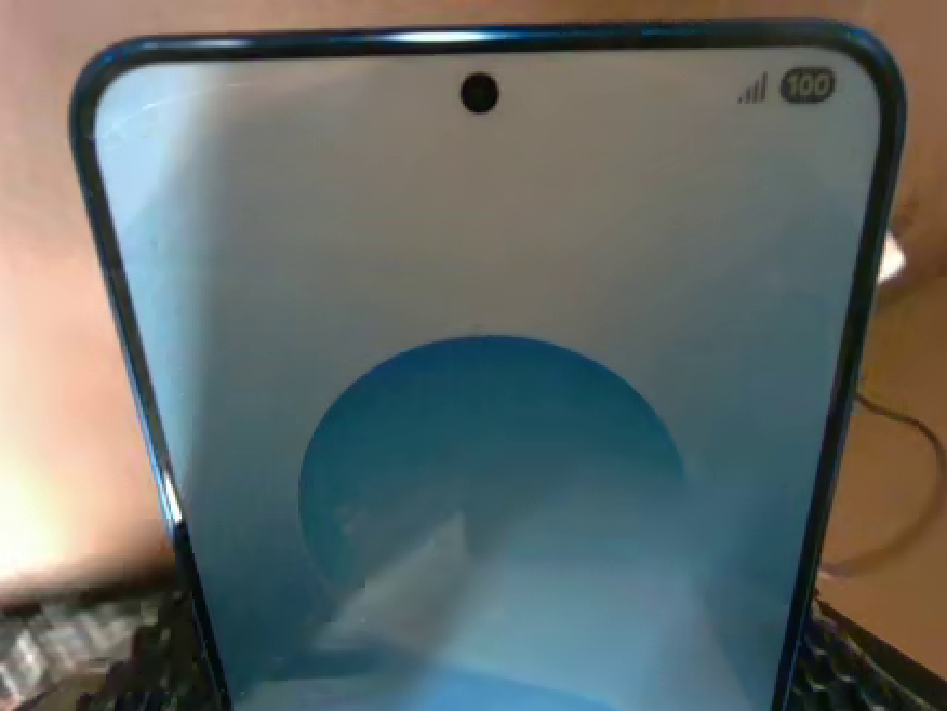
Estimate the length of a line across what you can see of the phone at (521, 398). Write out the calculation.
Real size ≈ 7.7 cm
Endpoints: (137, 398), (850, 398)
Apparent size = 850 − 137 = 713 px
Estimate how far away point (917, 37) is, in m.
0.266
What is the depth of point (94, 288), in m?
0.191
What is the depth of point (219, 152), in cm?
6.6
